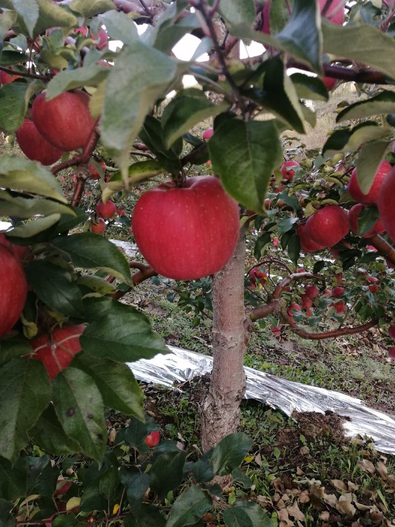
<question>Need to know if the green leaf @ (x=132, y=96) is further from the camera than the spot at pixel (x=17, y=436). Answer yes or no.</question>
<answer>no</answer>
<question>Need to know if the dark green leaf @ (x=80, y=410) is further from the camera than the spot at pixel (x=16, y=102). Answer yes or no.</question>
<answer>no</answer>
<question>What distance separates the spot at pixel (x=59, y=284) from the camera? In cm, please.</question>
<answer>46.0 cm</answer>
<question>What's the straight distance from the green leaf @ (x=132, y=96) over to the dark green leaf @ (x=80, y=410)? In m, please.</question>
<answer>0.281 m</answer>
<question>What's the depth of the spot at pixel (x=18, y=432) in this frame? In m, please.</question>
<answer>0.415 m</answer>
